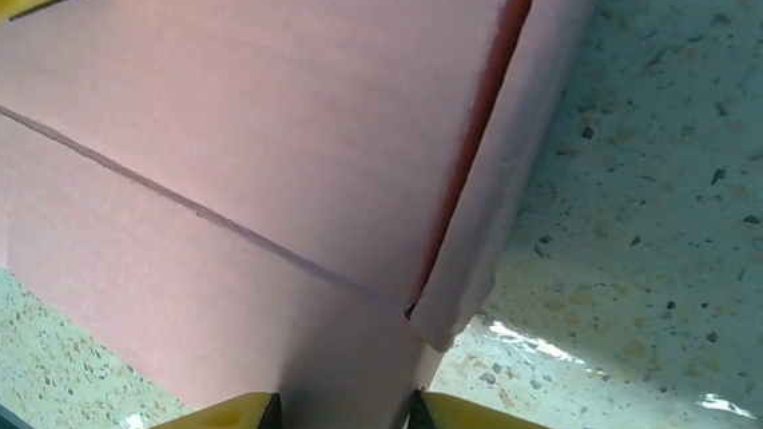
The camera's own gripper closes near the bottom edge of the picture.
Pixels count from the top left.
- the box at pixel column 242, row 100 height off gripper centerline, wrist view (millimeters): 51 up
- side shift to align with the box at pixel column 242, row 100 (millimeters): 18 left
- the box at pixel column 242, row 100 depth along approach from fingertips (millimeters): 23
